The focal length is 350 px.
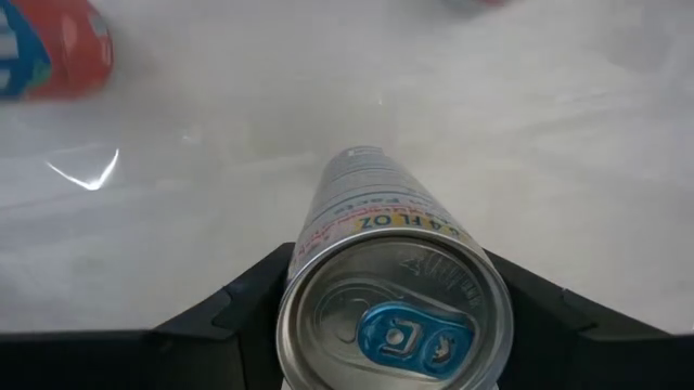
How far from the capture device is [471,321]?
76 mm

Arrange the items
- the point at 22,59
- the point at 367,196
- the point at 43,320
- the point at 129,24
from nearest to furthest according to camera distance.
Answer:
the point at 367,196, the point at 22,59, the point at 129,24, the point at 43,320

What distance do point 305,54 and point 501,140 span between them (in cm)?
14.7

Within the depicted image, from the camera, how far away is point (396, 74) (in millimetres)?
227

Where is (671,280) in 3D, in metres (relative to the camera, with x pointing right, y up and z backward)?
(0.282, -0.072, -0.305)

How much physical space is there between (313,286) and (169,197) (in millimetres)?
201

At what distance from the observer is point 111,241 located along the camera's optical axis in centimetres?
24.4

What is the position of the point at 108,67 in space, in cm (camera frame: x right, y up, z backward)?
(-14.1, 7.6, -20.3)

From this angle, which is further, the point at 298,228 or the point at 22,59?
the point at 298,228

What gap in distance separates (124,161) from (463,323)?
235 mm

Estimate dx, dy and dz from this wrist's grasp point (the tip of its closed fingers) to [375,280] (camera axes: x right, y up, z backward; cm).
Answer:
(-0.5, 0.2, 3.5)

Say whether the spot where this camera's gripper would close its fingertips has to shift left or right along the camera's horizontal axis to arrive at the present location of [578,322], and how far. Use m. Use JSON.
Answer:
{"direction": "right", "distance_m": 0.030}

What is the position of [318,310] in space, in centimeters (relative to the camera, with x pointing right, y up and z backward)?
(-0.7, -2.4, -7.5)

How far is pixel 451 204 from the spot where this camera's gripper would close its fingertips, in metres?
0.165

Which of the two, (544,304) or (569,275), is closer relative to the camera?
(544,304)

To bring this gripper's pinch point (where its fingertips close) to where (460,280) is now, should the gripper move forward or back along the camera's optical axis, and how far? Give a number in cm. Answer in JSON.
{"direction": "back", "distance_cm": 3.5}

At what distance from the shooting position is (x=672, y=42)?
0.790 feet

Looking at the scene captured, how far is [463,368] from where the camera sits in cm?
7.7

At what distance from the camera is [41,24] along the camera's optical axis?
5.91 inches

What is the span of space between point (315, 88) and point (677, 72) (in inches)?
10.11

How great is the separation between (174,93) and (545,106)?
9.77 inches

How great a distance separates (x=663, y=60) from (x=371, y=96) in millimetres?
208

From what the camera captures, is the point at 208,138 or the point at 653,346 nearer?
the point at 653,346

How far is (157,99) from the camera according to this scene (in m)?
0.217

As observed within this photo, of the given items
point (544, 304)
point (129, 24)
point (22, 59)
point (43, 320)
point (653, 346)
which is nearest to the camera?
point (653, 346)

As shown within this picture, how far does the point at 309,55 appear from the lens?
0.218 meters

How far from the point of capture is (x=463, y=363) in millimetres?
77
